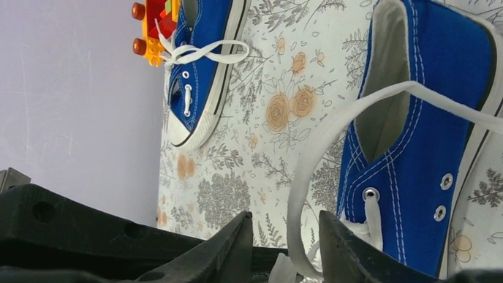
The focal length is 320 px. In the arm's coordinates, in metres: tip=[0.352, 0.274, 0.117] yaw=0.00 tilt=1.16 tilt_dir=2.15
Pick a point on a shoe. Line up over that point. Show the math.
Shoe: at (198, 58)
Going straight down, the gripper lands at: (351, 211)
Offset right in the picture ≈ -0.245 m
Offset up in the picture ≈ 0.164 m
Picture right, in the arm's axes = (cos(yaw), sin(yaw)) = (cos(0.00), sin(0.00)) = (1.000, 0.000)
Picture up, in the arm's axes = (-sin(yaw), cos(yaw)) = (0.000, 1.000)
Move = offset right · picture right + offset up · picture up = -0.245 · (1.000, 0.000) + 0.164 · (0.000, 1.000) = (-0.245, 0.164) m
New position = tip + move = (0.352, 0.274) + (-0.245, 0.164) = (0.107, 0.438) m
Distance to move = √((-0.245)² + 0.164²) = 0.295 m
Lined up before the move (within 0.02 m)? 0.295 ≥ 0.02, so no
